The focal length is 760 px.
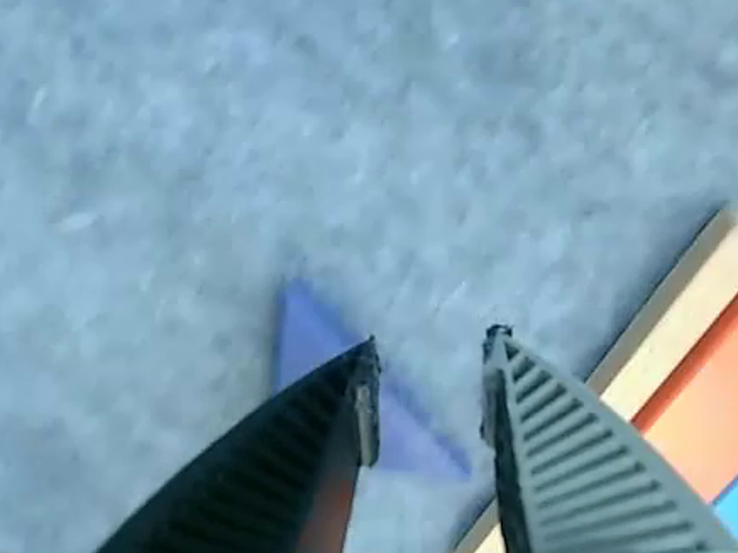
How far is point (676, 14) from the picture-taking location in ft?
0.40

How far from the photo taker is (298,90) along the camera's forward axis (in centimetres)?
13.8

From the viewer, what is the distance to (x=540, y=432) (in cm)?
10.1

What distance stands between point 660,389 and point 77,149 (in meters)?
0.12

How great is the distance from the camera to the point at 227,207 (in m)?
0.15

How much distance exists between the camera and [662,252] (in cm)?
14.5

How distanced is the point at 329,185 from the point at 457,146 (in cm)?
2.6

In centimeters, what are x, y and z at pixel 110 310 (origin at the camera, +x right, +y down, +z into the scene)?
(-5.5, 0.7, 16.9)

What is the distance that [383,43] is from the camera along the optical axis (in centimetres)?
13.1

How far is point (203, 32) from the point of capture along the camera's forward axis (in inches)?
5.29

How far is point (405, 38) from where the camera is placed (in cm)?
13.0

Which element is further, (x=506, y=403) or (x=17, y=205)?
(x=17, y=205)

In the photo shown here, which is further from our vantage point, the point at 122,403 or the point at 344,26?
the point at 122,403

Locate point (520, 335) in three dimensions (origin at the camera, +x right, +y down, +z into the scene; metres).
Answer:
(0.032, 0.012, 0.159)

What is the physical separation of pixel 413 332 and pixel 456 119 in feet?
0.16

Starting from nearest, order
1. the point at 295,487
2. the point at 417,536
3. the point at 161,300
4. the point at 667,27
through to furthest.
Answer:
1. the point at 295,487
2. the point at 667,27
3. the point at 161,300
4. the point at 417,536

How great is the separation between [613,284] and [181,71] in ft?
0.30

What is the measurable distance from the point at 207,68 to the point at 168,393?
0.256 feet

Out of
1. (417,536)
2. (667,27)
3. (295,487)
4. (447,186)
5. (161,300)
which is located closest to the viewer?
(295,487)

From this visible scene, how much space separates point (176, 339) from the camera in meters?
0.17

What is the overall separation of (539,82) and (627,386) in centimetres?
6.4

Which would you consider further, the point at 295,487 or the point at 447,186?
the point at 447,186

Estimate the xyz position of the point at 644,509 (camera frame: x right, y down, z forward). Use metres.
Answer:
(0.031, 0.026, 0.086)
